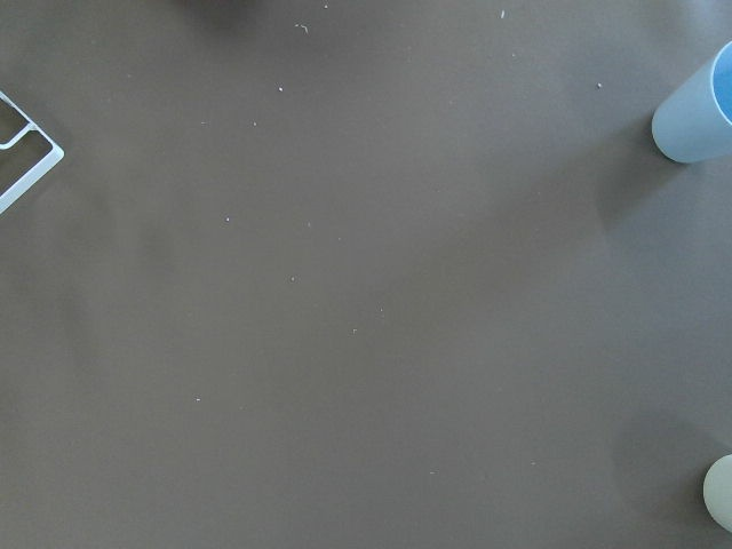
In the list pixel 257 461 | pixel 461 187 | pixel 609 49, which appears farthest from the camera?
pixel 609 49

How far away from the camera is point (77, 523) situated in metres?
0.36

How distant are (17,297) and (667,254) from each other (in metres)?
0.49

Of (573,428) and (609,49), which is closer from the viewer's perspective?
(573,428)

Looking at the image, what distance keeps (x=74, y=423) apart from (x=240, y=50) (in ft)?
0.98

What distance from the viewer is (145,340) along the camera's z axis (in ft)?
1.24

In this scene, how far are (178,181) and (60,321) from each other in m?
0.13

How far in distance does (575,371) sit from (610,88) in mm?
234

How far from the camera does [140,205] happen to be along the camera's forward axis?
0.39 meters

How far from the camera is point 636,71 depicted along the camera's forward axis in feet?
1.46

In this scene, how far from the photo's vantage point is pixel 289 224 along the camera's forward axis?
15.72 inches

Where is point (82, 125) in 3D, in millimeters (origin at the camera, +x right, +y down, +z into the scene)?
(-211, -113, 394)

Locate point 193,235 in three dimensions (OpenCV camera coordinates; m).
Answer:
(-0.127, -0.031, 0.392)

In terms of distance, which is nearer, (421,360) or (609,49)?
(421,360)

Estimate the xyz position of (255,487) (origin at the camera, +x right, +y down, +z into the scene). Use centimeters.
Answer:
(-7.8, 14.7, 37.2)

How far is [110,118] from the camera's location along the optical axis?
15.62 inches

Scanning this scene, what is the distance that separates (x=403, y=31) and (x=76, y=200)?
11.14 inches

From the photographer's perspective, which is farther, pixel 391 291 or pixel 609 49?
pixel 609 49

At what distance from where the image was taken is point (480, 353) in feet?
1.31

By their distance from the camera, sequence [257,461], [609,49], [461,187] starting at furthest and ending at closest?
[609,49] → [461,187] → [257,461]

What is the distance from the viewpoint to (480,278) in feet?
1.34

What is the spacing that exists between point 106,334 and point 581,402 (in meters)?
0.35

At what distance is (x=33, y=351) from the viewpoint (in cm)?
37.0
